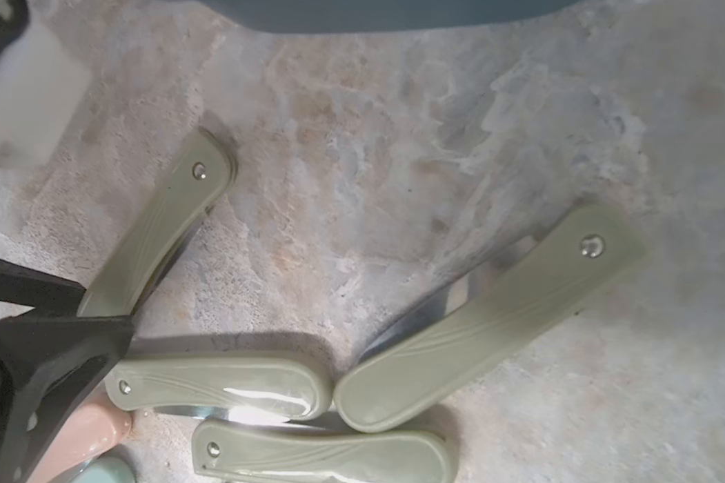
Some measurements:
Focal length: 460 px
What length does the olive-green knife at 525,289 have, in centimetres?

I'd put the olive-green knife at 525,289 at 10.4 centimeters.

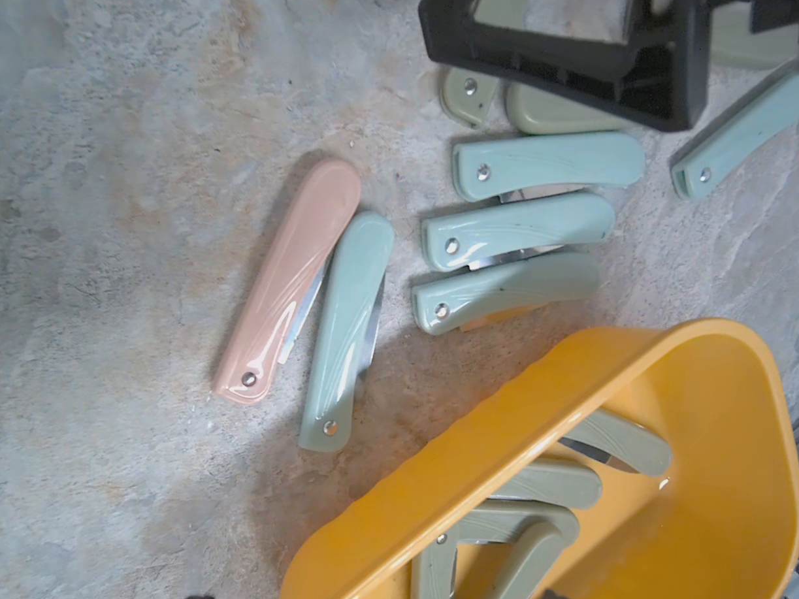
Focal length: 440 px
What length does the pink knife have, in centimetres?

I'd put the pink knife at 9.6 centimeters.

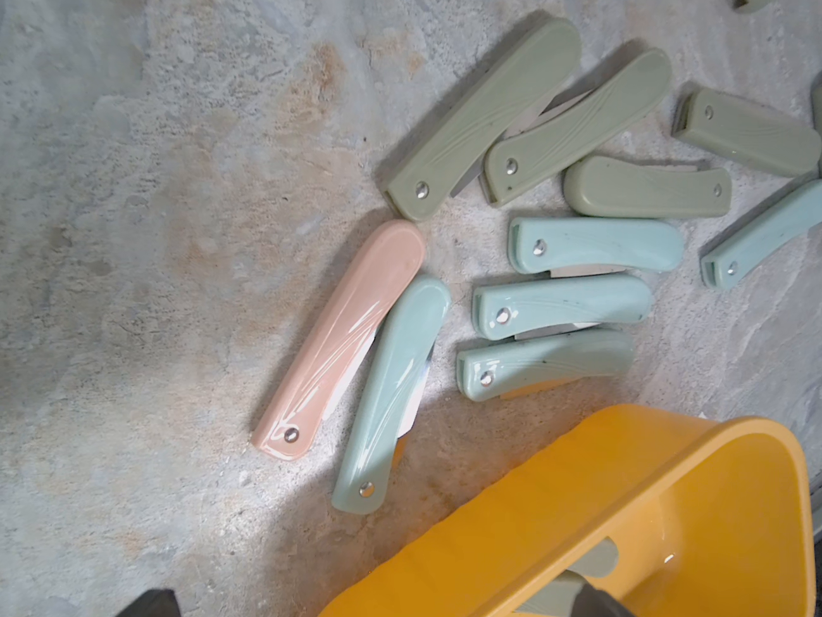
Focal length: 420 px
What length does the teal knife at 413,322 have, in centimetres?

I'd put the teal knife at 413,322 at 9.4 centimeters.

